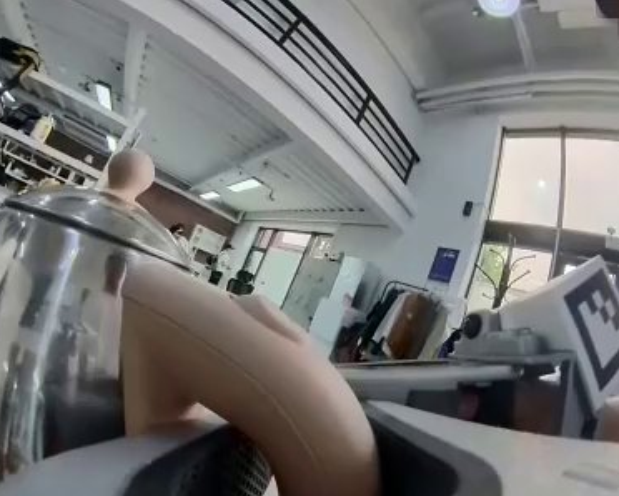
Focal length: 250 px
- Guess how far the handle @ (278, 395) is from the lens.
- 0.07 m.
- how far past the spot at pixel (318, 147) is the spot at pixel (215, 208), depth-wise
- 3.69 m.
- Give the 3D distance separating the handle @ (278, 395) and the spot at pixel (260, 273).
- 5.76 m.
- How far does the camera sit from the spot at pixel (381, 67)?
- 3.46 m.
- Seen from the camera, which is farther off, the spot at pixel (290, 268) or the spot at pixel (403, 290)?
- The spot at pixel (290, 268).
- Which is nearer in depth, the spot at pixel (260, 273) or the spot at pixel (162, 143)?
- The spot at pixel (162, 143).
